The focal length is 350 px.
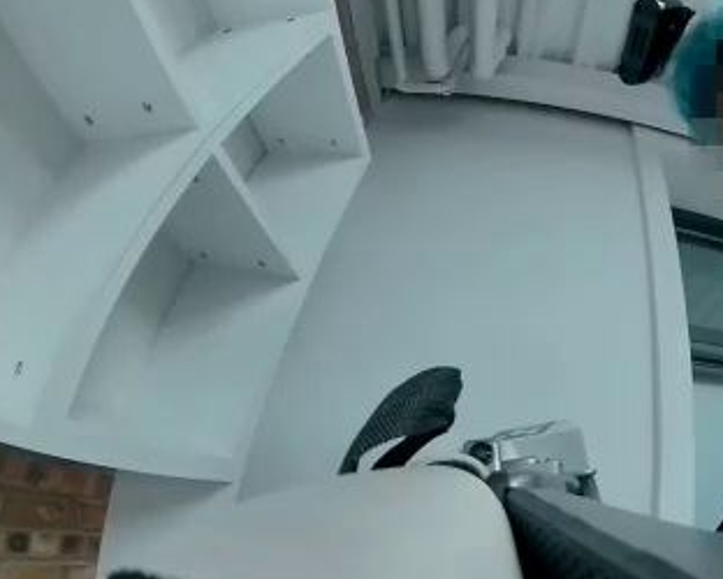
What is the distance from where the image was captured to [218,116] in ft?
1.271

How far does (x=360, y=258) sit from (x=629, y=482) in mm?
913

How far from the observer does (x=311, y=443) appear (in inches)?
31.62

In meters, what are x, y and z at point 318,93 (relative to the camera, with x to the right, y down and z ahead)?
(-0.096, -0.359, 0.642)

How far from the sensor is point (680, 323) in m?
0.660

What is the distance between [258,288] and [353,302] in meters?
0.387

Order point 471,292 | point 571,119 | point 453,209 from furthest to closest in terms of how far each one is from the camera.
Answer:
point 571,119 > point 453,209 > point 471,292

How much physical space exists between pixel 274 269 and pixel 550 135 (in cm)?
114.9

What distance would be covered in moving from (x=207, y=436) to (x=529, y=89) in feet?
4.863

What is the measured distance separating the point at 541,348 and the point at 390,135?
99.8 cm

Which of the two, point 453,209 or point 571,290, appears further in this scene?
point 453,209

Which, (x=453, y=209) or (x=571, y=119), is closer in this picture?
(x=453, y=209)

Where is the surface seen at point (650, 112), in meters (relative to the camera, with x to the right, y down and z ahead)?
(1.063, -0.758, 0.996)

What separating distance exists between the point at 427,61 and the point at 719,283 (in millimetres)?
1586

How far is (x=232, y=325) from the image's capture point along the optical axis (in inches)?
23.18

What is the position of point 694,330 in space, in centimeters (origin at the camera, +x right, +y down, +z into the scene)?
(111.0, 12.3, 82.5)

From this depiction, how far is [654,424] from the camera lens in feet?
1.882

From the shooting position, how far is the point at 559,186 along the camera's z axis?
1010 mm

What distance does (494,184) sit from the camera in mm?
1074

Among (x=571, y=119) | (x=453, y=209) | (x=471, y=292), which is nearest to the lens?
(x=471, y=292)

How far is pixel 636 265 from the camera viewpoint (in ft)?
2.606

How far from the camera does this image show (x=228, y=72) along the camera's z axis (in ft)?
1.444
